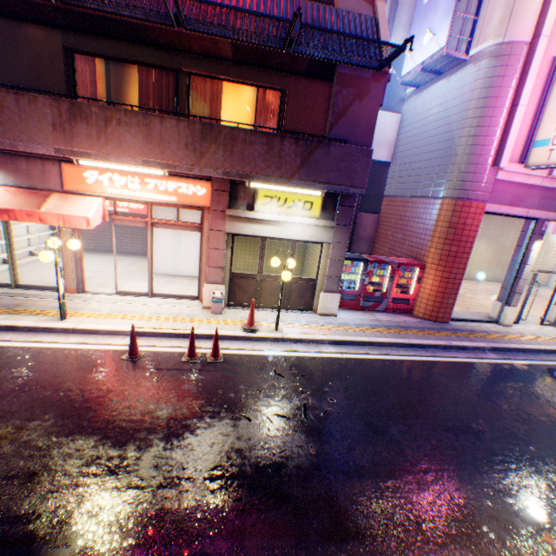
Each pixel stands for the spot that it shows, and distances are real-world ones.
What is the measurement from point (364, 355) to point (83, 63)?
443 inches

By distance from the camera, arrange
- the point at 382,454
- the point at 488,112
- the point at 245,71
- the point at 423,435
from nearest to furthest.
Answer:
the point at 382,454 → the point at 423,435 → the point at 245,71 → the point at 488,112

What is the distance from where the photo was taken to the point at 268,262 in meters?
12.3

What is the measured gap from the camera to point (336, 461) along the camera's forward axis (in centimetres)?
459

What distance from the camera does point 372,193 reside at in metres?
15.2

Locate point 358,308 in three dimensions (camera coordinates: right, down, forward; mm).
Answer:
(3101, 1190, 10727)

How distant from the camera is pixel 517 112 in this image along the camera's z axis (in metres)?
8.41

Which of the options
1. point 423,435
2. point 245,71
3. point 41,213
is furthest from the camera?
point 245,71

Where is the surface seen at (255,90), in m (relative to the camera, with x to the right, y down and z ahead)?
(-0.68, -5.78, 8.58)

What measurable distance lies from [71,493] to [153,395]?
1929mm

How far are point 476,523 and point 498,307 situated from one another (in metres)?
9.93

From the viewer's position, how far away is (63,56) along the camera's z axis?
725cm

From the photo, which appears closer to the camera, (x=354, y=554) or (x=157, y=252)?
(x=354, y=554)

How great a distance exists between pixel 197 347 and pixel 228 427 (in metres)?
2.80

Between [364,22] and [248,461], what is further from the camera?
[364,22]

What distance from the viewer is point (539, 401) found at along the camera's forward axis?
6.88 meters

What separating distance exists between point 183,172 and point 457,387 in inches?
359

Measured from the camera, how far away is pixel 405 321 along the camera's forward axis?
10.3 m

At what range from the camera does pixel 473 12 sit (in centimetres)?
916

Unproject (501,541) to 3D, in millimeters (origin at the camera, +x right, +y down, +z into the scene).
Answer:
(3002, 3538, 3730)

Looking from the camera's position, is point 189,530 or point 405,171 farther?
point 405,171

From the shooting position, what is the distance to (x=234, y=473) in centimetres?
420

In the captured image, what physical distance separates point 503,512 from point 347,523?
244 centimetres
